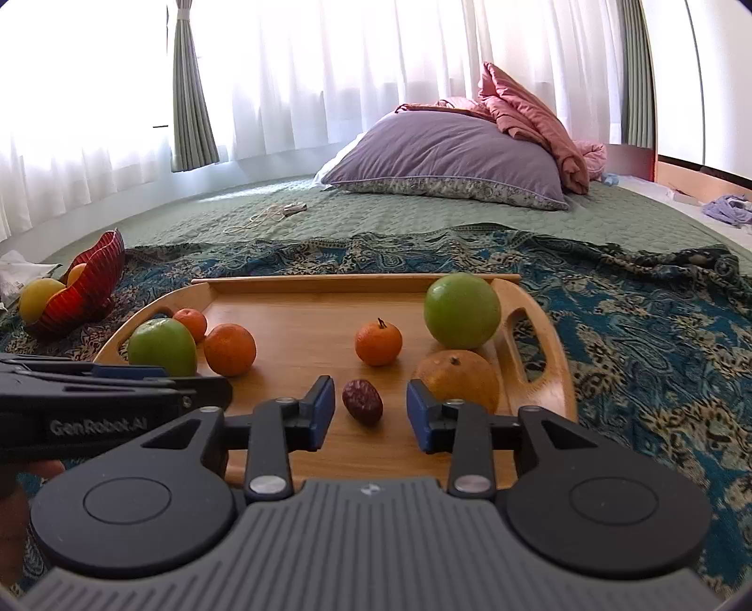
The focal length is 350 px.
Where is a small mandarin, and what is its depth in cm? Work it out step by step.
Position in the image: (379, 341)
Edge pixels: (361, 360), (395, 326)
Size in the image = √((395 - 361)² + (360 - 326)²) = 48 px
Actual size ≈ 3.4 cm
Distance = focal length · actual size / size in the image = 350 · 3.4 / 48 = 24.8 cm
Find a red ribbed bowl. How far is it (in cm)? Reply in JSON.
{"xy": [92, 287], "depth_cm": 33.6}
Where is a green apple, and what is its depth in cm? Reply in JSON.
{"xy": [462, 310], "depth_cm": 23.5}
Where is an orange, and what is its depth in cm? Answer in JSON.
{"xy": [458, 379], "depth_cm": 16.9}
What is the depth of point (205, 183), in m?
1.644
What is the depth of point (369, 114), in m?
1.410
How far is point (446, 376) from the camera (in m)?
0.170
